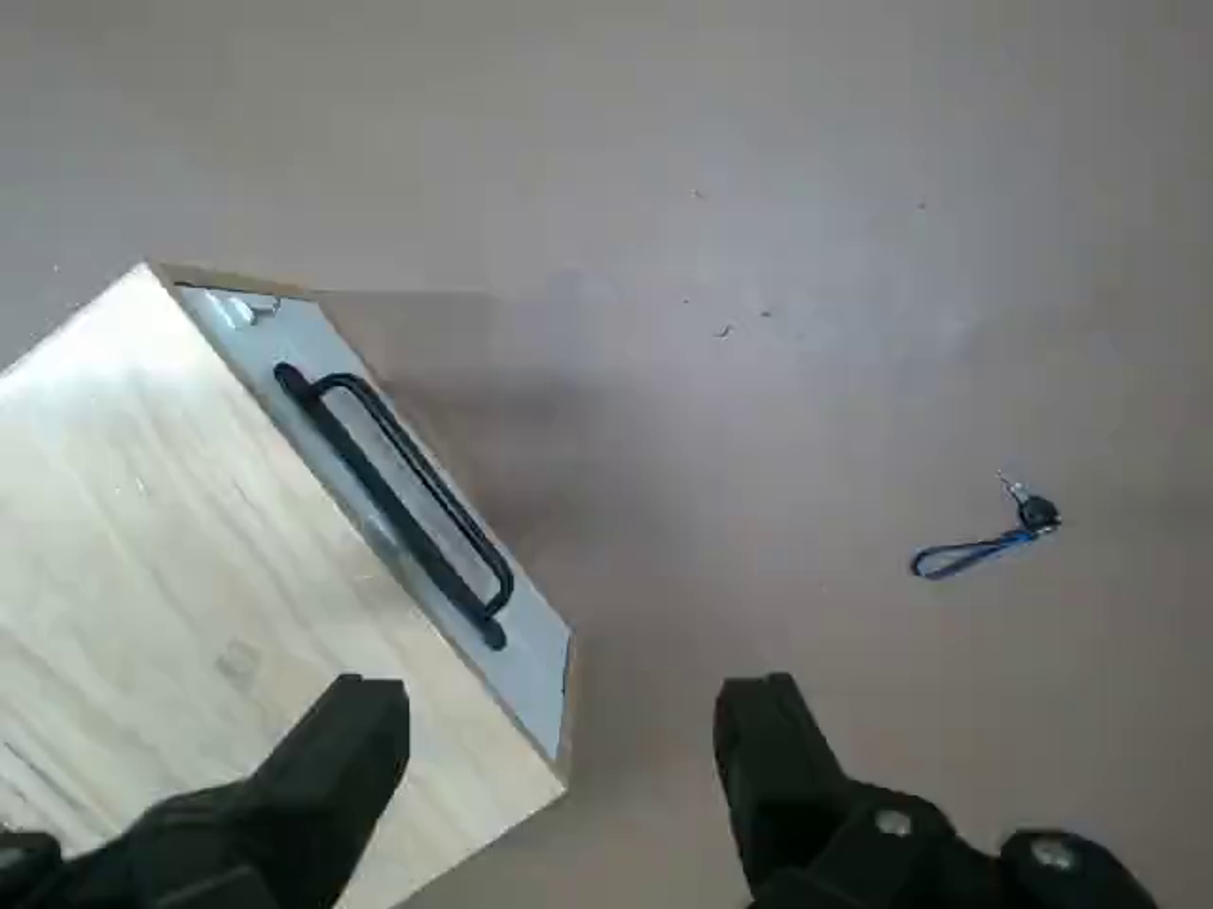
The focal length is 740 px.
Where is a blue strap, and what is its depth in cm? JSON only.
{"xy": [978, 550], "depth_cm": 59.2}
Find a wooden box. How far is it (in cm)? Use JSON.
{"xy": [230, 529], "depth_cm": 37.2}
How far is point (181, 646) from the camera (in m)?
0.38
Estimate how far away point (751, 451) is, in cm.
58.0
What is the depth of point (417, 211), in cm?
55.0
